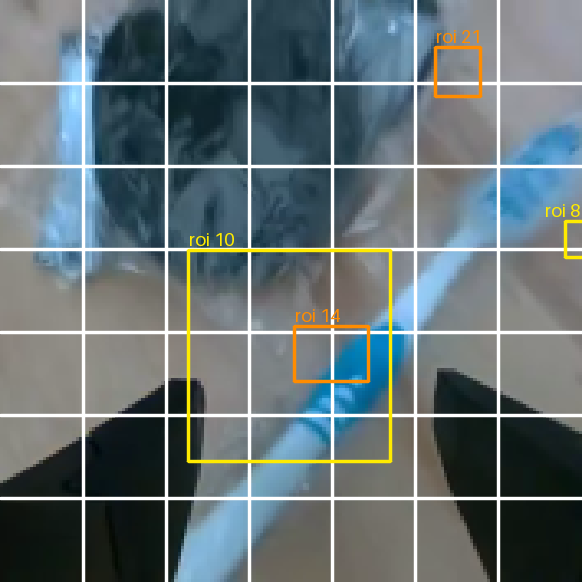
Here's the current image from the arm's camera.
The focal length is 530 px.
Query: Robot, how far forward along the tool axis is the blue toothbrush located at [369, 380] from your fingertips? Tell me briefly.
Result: Looks like 0.016 m.
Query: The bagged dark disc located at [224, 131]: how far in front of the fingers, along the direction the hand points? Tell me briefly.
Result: Roughly 0.064 m ahead of the tips.
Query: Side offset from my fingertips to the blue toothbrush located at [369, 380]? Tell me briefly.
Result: Estimate: 0.015 m to the right.
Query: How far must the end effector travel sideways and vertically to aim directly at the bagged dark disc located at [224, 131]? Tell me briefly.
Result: Move 0.023 m to the left and 0.048 m up.
